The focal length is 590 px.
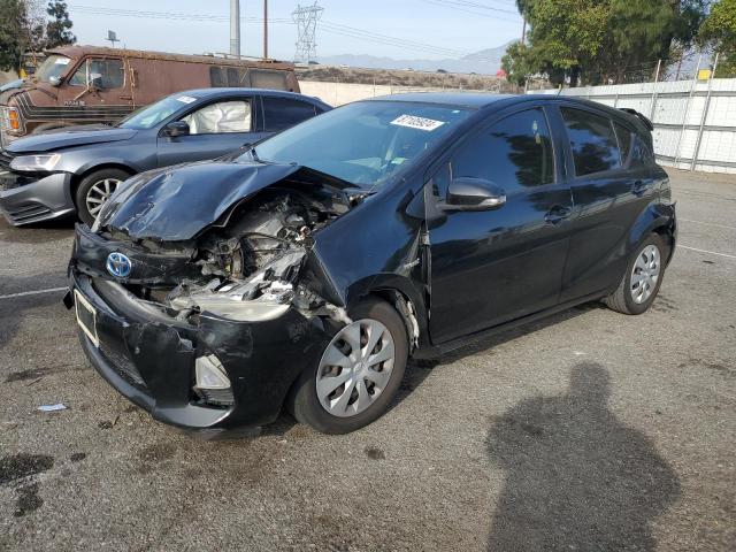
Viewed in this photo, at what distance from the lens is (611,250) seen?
441cm

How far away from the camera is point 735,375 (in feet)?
13.1

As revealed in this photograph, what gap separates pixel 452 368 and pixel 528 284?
2.39ft

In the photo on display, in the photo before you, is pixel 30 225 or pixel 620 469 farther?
pixel 30 225

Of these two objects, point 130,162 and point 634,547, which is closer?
point 634,547

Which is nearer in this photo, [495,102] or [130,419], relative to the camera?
[130,419]

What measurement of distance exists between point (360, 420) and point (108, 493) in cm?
121

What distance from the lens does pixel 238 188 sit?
2.99 m

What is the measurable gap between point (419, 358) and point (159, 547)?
1.65 m

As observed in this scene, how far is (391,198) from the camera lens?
10.2 ft

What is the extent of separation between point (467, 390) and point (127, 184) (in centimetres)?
245

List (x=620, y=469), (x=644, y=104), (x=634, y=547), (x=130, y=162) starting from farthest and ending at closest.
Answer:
(x=644, y=104)
(x=130, y=162)
(x=620, y=469)
(x=634, y=547)

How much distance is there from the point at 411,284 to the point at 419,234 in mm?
274

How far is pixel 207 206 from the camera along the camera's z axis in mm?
2963

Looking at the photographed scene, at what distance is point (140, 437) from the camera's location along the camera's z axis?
295 centimetres

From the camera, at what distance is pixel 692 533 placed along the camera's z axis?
250 centimetres

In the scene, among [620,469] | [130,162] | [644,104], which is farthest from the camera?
[644,104]

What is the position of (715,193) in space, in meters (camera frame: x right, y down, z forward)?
(7.67, -1.81, 13.12)

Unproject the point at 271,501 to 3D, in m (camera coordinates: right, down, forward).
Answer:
(-0.41, 0.97, 2.56)

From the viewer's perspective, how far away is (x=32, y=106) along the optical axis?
9.44m

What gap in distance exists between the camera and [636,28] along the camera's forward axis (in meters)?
29.2

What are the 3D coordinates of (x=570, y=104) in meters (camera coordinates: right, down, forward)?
(1.43, -1.21, 4.19)

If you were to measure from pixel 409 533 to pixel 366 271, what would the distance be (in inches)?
46.4
